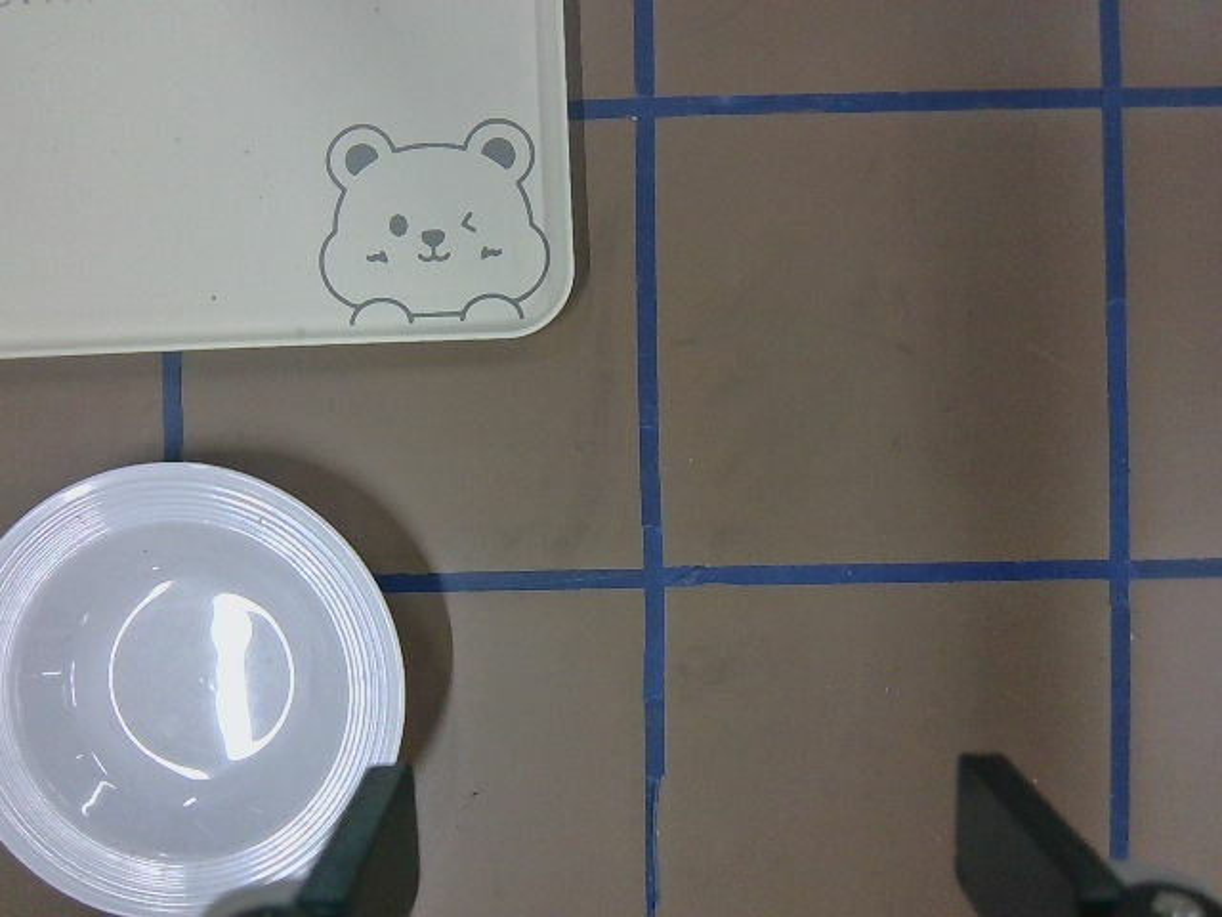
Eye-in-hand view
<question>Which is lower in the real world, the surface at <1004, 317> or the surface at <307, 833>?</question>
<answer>the surface at <1004, 317></answer>
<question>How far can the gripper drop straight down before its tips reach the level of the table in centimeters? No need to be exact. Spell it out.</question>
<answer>twenty-nine centimetres</answer>
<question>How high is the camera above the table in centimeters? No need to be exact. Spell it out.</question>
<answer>forty-five centimetres</answer>
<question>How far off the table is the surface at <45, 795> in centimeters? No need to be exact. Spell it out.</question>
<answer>three centimetres</answer>
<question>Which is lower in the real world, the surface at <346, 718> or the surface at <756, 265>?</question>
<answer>the surface at <756, 265></answer>
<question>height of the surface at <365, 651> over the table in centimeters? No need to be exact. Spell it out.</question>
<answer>three centimetres</answer>
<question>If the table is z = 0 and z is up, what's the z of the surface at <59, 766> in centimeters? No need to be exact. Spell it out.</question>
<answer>two centimetres</answer>
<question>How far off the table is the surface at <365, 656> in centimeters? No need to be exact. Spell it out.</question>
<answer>three centimetres</answer>
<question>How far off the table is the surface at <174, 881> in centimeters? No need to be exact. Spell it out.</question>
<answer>three centimetres</answer>
